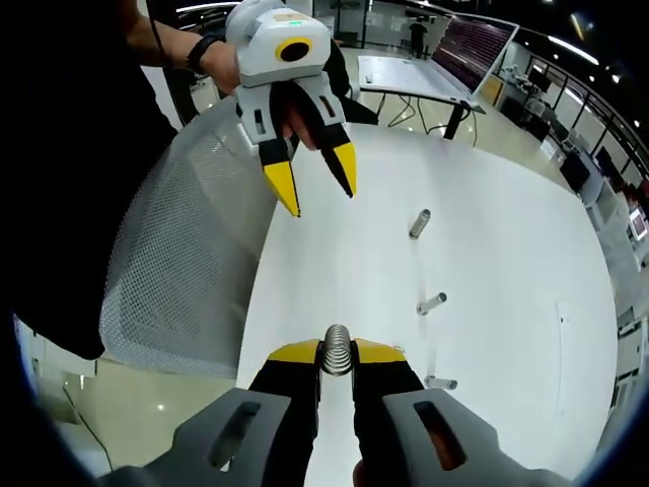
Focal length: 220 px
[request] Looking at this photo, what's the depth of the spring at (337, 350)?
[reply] 11.1 centimetres
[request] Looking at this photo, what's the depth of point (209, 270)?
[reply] 27.5 centimetres
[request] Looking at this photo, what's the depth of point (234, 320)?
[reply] 29.6 centimetres
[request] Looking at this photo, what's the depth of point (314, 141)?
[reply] 19.0 centimetres
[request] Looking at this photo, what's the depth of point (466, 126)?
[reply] 208.9 centimetres
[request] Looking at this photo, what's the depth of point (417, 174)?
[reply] 38.7 centimetres
